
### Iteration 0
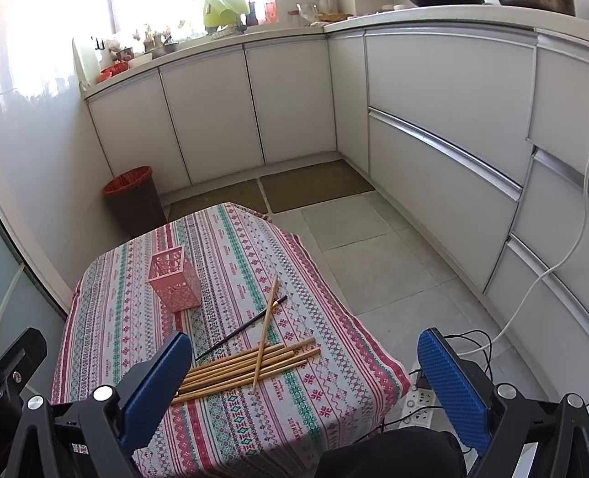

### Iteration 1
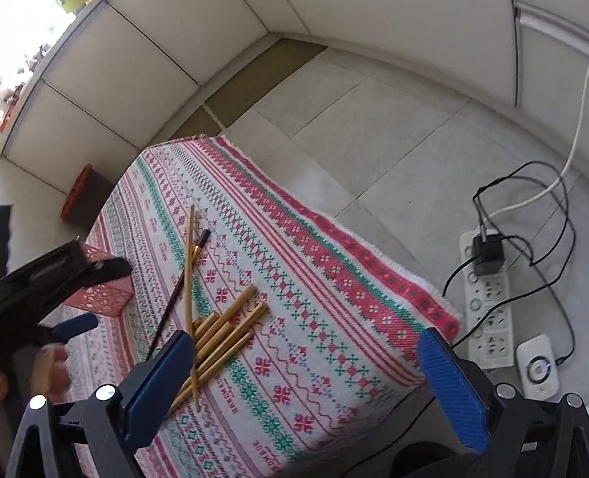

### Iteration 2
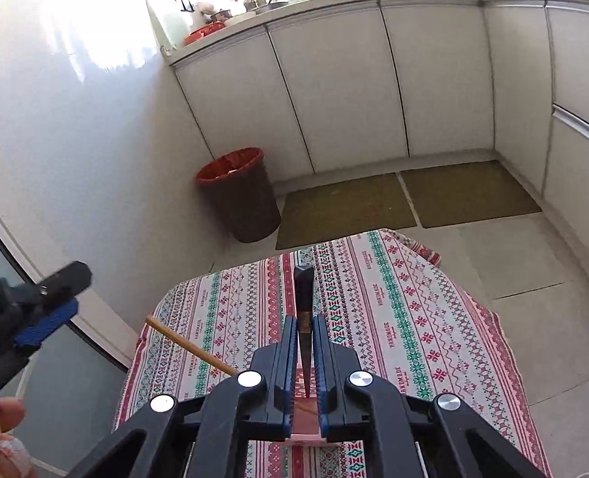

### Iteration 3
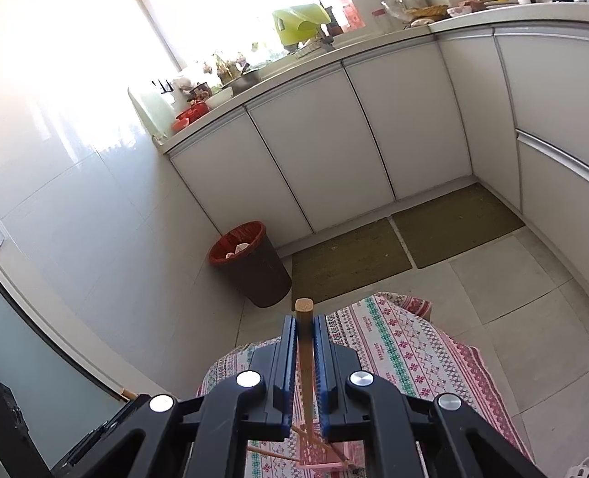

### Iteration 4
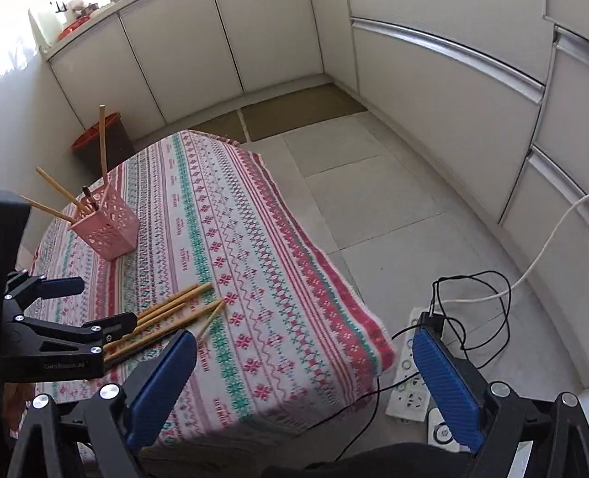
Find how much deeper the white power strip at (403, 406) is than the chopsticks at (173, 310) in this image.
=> 6.9 centimeters
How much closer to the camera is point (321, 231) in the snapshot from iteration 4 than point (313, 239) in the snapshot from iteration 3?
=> 64.0 centimeters
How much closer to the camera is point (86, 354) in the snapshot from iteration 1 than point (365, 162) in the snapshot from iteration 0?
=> 79.6 centimeters
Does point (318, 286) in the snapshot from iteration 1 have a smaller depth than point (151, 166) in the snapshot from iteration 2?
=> Yes
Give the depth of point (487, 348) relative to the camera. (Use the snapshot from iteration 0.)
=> 57.9 centimeters
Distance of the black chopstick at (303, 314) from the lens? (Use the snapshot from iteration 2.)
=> 11.5 centimeters
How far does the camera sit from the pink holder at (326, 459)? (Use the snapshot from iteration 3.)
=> 29.9 centimeters
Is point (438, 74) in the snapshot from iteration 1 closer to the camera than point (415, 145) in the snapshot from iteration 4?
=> Yes
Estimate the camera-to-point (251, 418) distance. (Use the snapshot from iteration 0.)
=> 33.2 centimeters
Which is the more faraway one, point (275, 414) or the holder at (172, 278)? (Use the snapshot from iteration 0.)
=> The holder at (172, 278)
